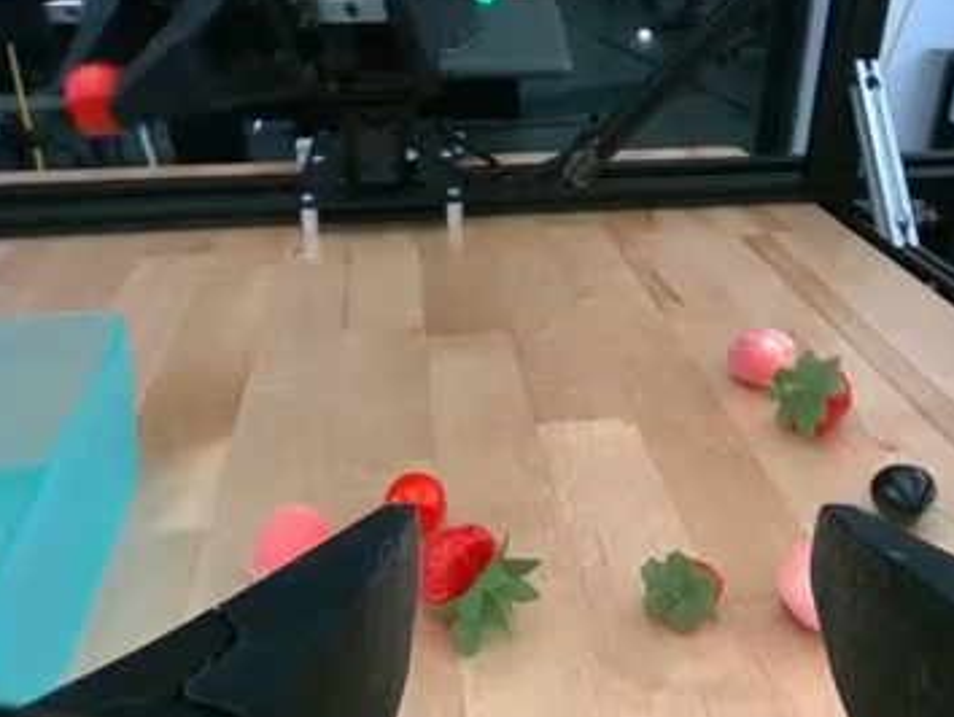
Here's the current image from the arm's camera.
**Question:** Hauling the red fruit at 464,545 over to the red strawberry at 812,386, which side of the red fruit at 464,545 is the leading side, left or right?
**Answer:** right

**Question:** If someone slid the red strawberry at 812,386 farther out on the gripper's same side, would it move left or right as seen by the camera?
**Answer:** right

